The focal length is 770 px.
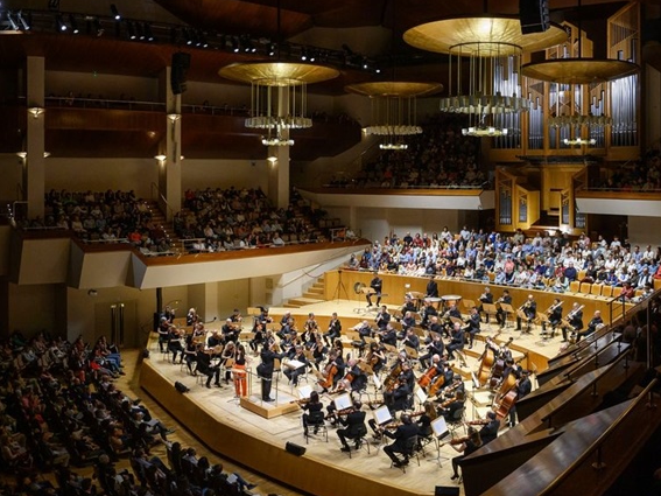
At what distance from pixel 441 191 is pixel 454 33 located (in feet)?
43.0

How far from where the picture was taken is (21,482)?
9.99m

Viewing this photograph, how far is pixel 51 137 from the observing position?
20512mm

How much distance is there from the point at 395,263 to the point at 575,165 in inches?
229

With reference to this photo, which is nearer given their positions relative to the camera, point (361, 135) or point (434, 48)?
point (434, 48)

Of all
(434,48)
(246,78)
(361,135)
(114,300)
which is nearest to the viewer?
(434,48)

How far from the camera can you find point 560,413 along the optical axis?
721 cm

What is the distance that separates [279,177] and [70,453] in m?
13.6

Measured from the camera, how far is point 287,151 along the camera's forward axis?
2489cm

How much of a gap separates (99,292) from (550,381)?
14.7 metres

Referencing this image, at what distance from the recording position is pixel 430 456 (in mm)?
11662

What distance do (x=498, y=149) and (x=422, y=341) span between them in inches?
327

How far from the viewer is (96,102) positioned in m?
21.6

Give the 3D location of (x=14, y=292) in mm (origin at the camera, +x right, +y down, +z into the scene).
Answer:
(-8205, 1151, 19951)

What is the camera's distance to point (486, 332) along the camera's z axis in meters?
18.2

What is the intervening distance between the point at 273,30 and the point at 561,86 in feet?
28.9

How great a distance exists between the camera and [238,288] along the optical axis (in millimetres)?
23526

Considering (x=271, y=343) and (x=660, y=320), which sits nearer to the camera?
(x=660, y=320)

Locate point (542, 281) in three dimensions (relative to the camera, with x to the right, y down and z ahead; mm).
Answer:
(5139, 819, 18637)

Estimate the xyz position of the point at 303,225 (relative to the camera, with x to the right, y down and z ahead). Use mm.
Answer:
(-830, -685, 23779)

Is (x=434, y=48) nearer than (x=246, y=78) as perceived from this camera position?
Yes

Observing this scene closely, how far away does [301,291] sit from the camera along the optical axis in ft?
77.7

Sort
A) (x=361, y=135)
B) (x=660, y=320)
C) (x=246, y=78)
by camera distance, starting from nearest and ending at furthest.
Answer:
1. (x=660, y=320)
2. (x=246, y=78)
3. (x=361, y=135)
